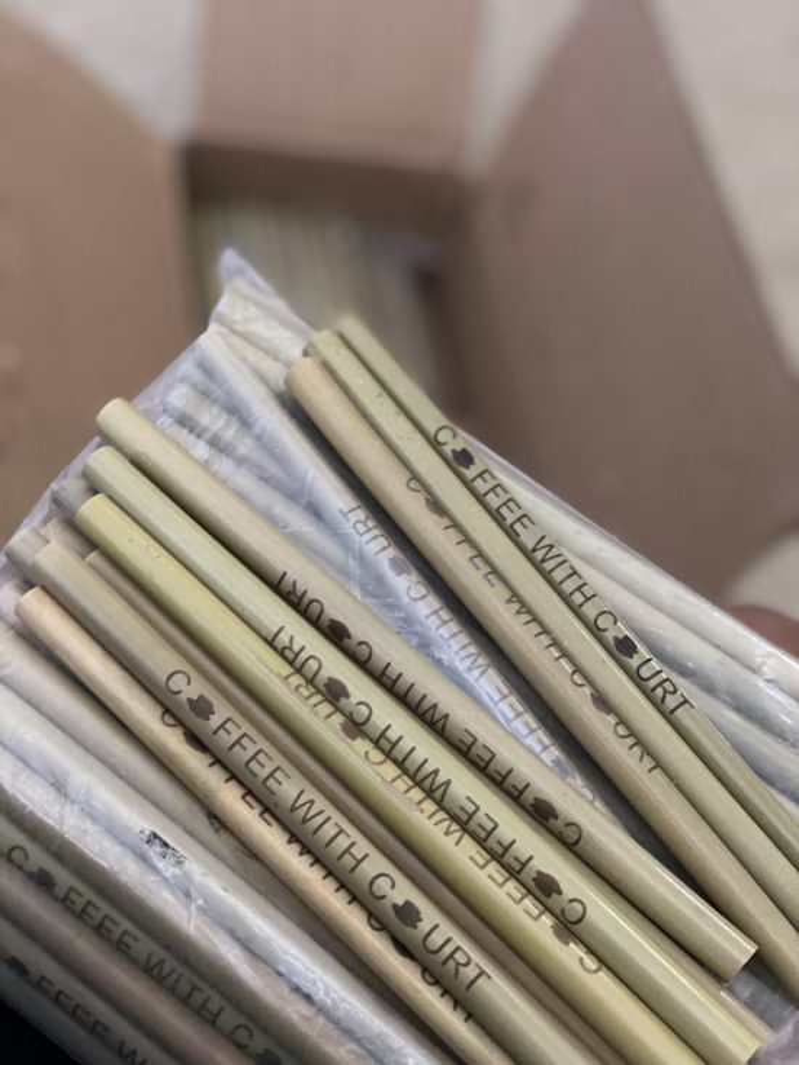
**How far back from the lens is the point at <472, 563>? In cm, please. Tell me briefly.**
The point at <472, 563> sits about 36.5 centimeters away.

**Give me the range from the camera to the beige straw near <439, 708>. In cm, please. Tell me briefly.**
Looks like 34.7 centimeters.

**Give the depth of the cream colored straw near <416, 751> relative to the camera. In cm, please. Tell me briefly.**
Approximately 34.0 centimeters.

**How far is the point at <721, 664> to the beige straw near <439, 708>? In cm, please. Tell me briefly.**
Roughly 7.7 centimeters in a straight line.

